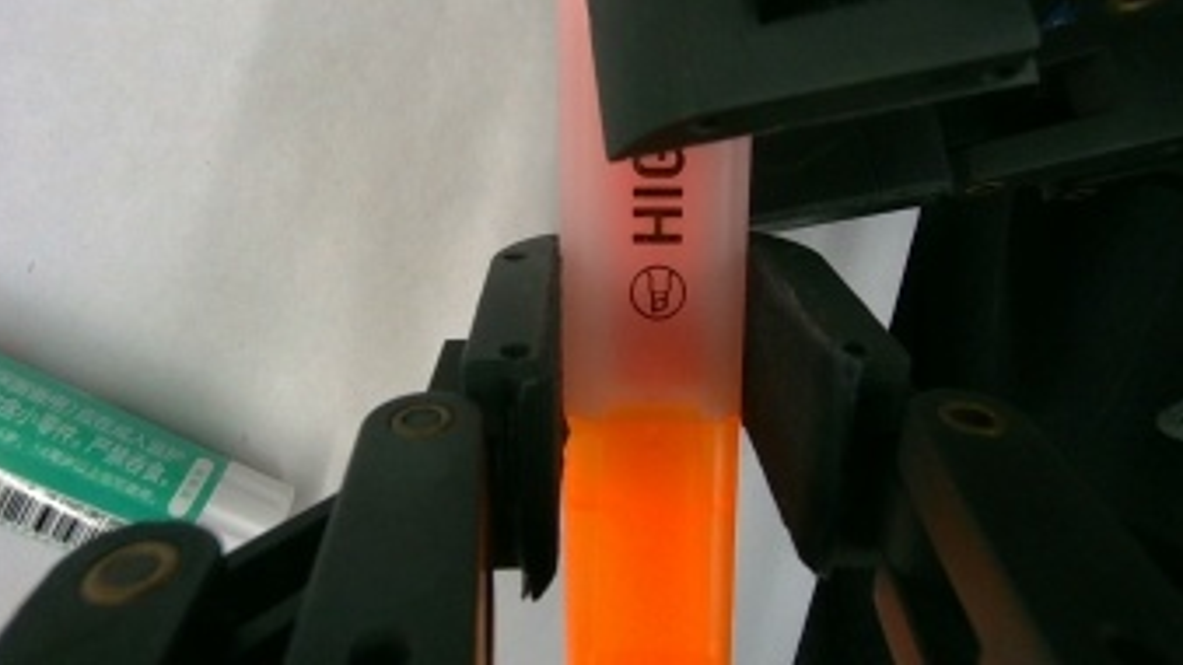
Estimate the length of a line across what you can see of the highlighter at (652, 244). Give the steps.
Physical size ≈ 2.0 cm
Edge pixels: (561, 242), (743, 246)
Size in the image = √((743 − 561)² + (246 − 242)²) = 182 px
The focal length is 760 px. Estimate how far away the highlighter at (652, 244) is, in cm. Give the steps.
Distance from the camera = focal length × physical size / size in the image = 760 × 2.0 / 182 = 8.4 cm
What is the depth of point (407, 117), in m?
0.158
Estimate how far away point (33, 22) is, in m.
0.140
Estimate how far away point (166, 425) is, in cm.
15.2
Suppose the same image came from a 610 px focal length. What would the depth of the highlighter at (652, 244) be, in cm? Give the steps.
Distance from the camera = focal length × physical size / size in the image = 610 × 2.0 / 182 = 6.7 cm
